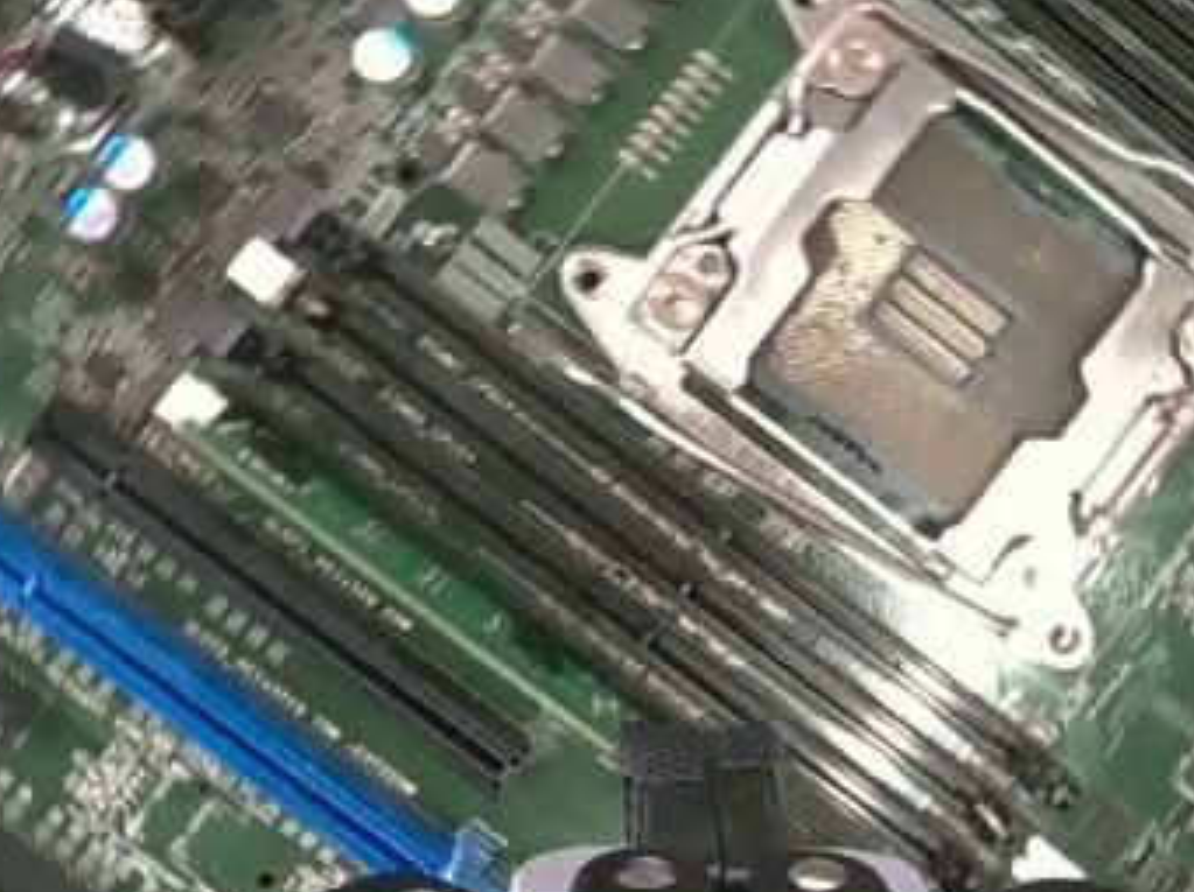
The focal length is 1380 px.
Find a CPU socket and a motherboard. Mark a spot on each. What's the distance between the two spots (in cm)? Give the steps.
CPU socket: pixel (940, 313), depth ~ 21.8 cm
Motherboard: pixel (635, 155), depth ~ 21.8 cm
Gap in the image plane ~ 5.4 cm
Depth gap = 21.8 - 21.8 = 0.0 cm
Total distance = sqrt(gap in the image plane**2 + depth gap**2) = sqrt(5.4**2 + 0.0**2) = 5.4 cm
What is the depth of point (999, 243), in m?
0.217
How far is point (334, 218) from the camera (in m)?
0.202
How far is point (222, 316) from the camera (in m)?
0.198
